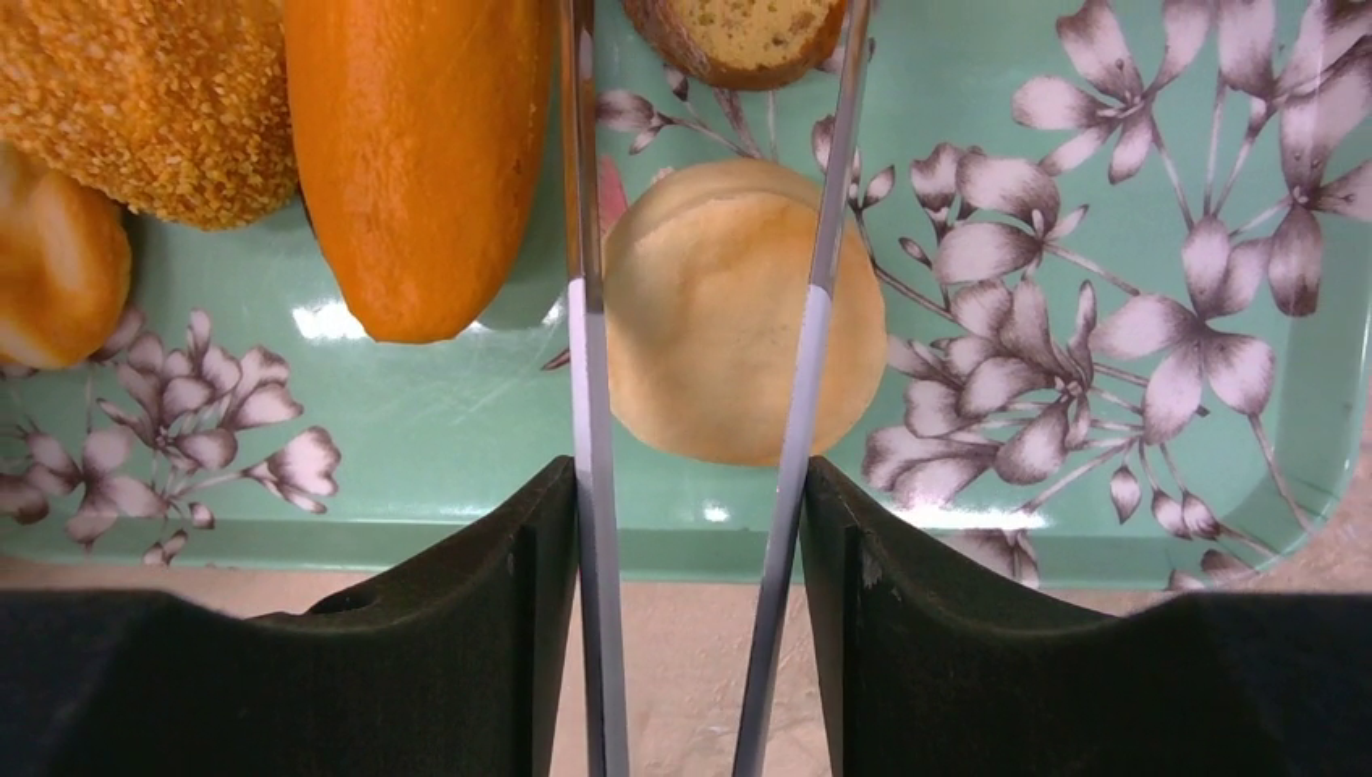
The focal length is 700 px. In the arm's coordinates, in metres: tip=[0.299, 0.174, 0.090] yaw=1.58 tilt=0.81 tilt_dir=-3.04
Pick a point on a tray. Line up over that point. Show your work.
Tray: pixel (1107, 429)
Spot straight below the gripper: (704, 450)
Offset right in the image ≈ 0.121 m
Offset up in the image ≈ -0.001 m
Image right, in the arm's axes = (cos(yaw), sin(yaw)) = (cos(1.58), sin(1.58)) = (-0.009, 1.000)
Image up, in the arm's axes = (-sin(yaw), cos(yaw)) = (-1.000, -0.009)
Move = offset right × image right + offset up × image up = 0.121 × (-0.009, 1.000) + (-0.001) × (-1.000, -0.009) = (0.000, 0.121) m
Target = tip + move = (0.299, 0.174) + (0.000, 0.121) = (0.299, 0.295) m
Length of the move = √(0.000² + 0.121²) = 0.121 m
Lined up already (within 0.02 m)? 0.121 ≥ 0.02, so no
